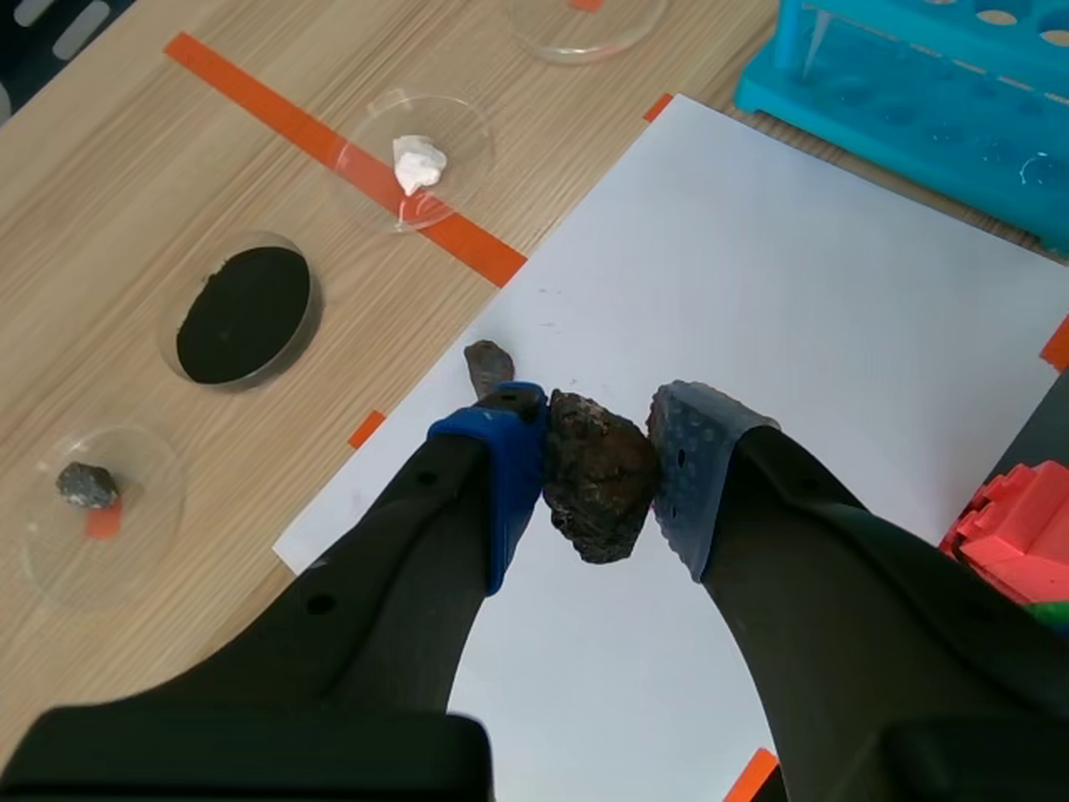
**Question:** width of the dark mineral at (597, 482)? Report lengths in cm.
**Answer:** 2.5 cm.

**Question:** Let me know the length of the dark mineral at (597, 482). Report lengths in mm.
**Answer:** 35 mm.

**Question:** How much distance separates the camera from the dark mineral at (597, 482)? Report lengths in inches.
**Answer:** 5.5 in.

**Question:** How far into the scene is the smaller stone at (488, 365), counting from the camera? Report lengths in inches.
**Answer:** 11.0 in.

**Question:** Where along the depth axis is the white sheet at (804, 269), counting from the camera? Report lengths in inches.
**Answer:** 11.2 in.

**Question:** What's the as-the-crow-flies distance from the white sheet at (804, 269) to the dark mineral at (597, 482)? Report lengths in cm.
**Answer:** 19.4 cm.

